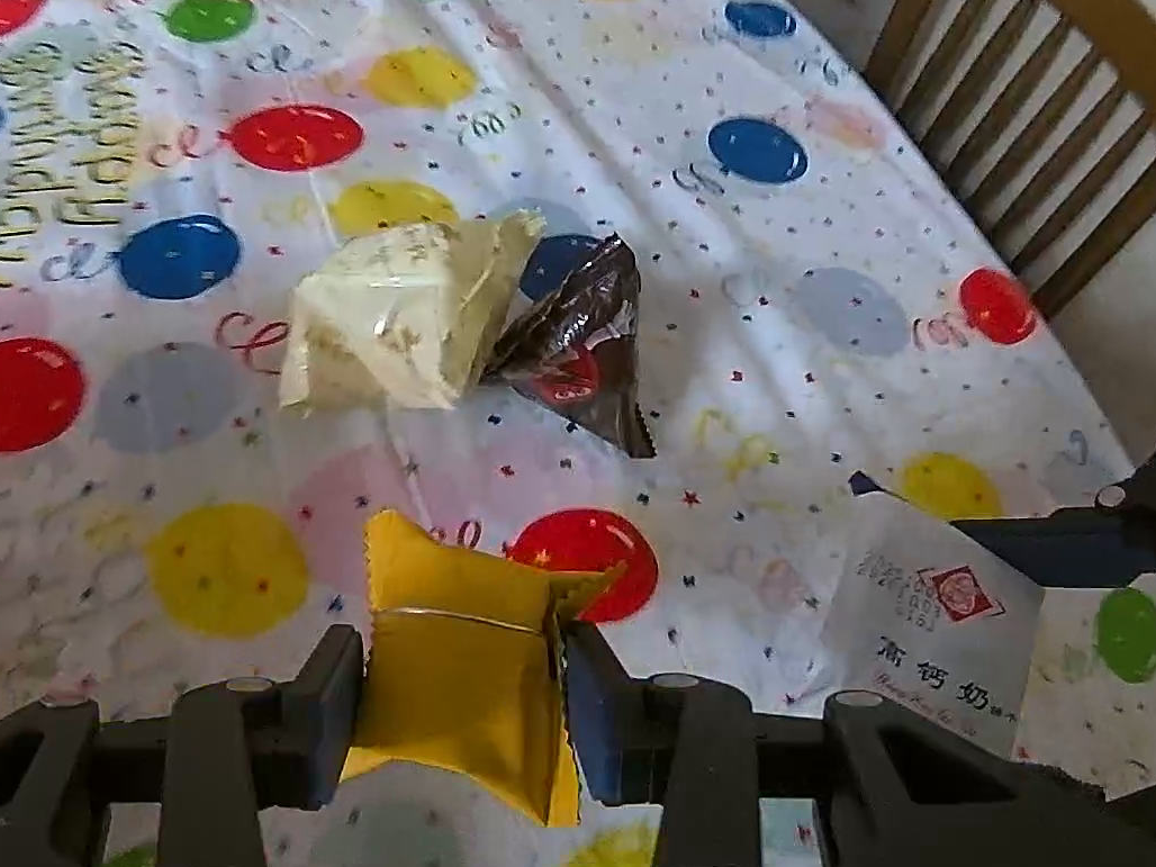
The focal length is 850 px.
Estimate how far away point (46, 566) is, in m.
0.21
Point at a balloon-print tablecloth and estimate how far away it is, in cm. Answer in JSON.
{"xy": [809, 66], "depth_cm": 37.2}
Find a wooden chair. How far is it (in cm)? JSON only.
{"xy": [1056, 89], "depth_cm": 70.9}
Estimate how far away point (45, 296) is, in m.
0.25
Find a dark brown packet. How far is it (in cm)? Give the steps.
Pixel: (584, 348)
Edge pixels: (565, 418), (639, 275)
Apparent size = √((639 - 565)² + (418 - 275)²) = 161 px
Actual size ≈ 4.6 cm
Distance = focal length × actual size / apparent size = 850 × 4.6 / 161 = 24.3 cm
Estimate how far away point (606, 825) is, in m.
0.19
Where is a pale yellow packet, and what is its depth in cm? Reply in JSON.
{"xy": [393, 314], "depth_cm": 20.8}
